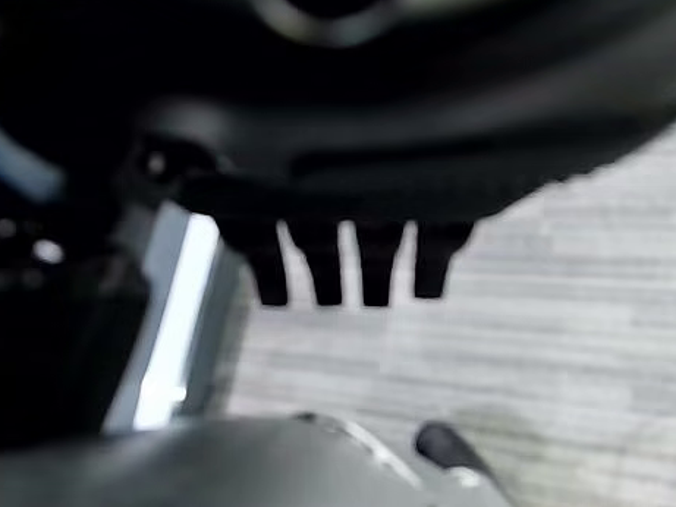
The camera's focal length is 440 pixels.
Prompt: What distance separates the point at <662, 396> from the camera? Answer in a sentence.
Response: Along the camera's viewing axis, the point at <662, 396> is 478 millimeters out.

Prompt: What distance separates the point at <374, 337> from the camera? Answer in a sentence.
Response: Along the camera's viewing axis, the point at <374, 337> is 641 millimeters out.

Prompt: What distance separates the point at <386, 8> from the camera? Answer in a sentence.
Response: Along the camera's viewing axis, the point at <386, 8> is 44 millimeters out.

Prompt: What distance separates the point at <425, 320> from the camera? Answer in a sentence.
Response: Along the camera's viewing axis, the point at <425, 320> is 619 millimeters out.

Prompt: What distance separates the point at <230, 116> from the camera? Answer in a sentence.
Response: Along the camera's viewing axis, the point at <230, 116> is 55 millimeters out.

